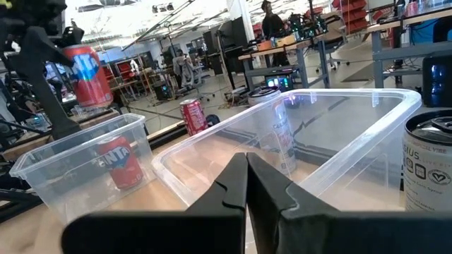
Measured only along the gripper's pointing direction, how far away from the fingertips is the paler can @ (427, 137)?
4.1 cm or so.
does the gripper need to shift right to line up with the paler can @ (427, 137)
Yep
